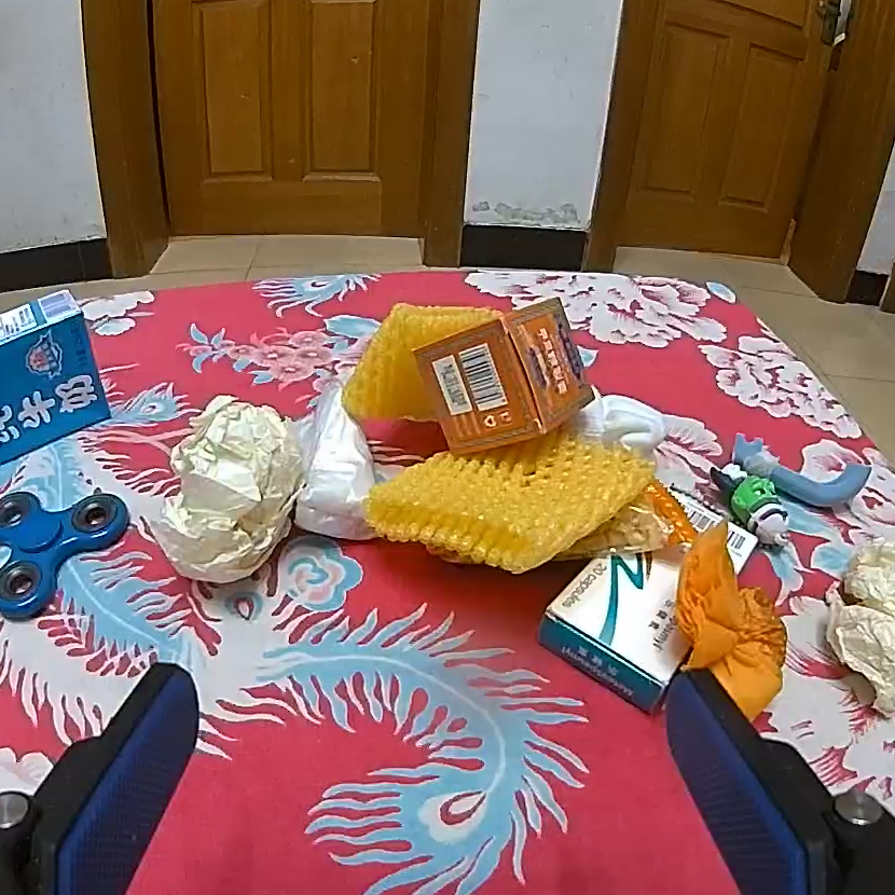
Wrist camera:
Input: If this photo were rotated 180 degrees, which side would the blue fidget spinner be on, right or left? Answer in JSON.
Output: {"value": "right"}
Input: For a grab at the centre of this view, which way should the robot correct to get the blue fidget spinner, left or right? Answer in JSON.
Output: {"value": "left"}
